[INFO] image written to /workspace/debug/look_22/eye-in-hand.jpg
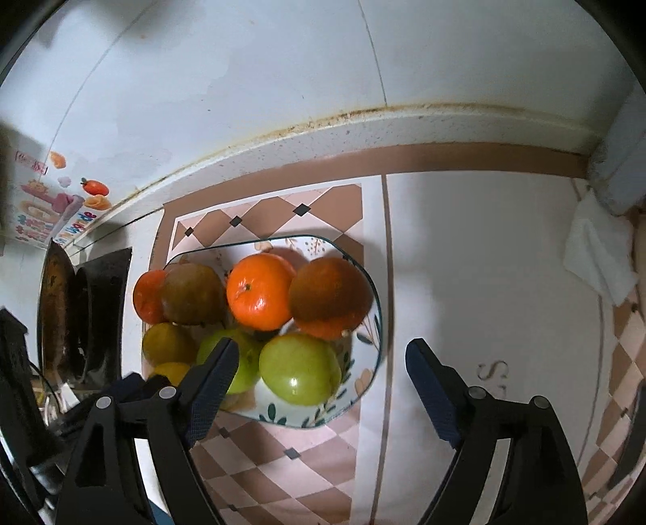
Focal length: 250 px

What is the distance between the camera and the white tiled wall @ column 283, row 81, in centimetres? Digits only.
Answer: 16.3
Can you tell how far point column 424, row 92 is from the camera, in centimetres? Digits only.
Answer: 16.4
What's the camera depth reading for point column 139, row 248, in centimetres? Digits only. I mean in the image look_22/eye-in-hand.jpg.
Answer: 34.5
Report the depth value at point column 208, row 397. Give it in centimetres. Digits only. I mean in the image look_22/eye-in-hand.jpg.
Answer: 7.7
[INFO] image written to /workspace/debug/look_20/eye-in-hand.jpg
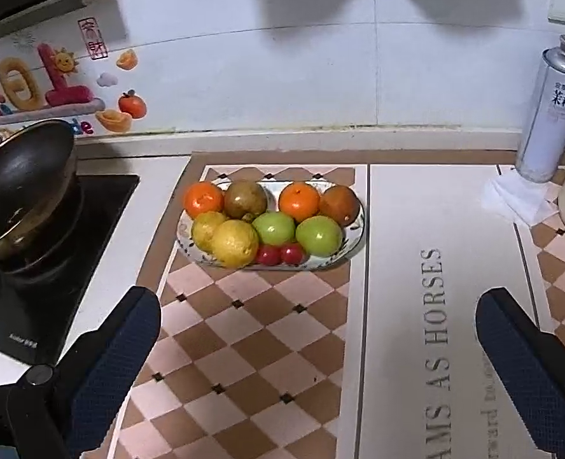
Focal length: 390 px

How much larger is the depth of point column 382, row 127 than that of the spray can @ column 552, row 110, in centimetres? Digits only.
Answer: 18.2
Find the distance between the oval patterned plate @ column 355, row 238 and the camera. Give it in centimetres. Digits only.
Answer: 52.8
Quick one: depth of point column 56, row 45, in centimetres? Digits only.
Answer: 58.4
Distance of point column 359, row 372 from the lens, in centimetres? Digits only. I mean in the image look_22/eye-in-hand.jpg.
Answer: 17.1
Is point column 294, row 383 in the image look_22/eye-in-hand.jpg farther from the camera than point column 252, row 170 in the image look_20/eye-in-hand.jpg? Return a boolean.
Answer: False
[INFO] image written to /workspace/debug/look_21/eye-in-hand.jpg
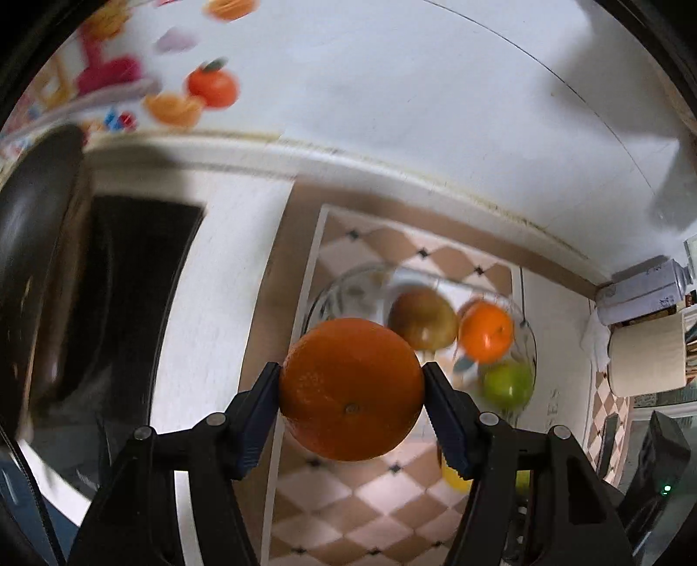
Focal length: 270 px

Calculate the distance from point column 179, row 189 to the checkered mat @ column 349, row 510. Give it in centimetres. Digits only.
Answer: 41.2
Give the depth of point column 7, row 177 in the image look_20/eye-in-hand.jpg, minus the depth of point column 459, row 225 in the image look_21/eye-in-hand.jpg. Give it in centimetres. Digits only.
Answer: 32.3
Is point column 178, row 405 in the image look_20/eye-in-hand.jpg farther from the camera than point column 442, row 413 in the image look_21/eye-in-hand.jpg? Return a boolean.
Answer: True
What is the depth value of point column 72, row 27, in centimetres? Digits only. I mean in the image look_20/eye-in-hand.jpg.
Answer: 55.2
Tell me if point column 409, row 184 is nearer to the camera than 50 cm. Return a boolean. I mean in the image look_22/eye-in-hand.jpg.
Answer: True
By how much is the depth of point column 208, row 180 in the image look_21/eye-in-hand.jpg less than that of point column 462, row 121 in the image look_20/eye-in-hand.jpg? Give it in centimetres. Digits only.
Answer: 32.7
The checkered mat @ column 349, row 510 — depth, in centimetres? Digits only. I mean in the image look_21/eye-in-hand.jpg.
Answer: 21.1
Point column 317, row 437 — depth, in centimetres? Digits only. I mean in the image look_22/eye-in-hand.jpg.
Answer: 18.9
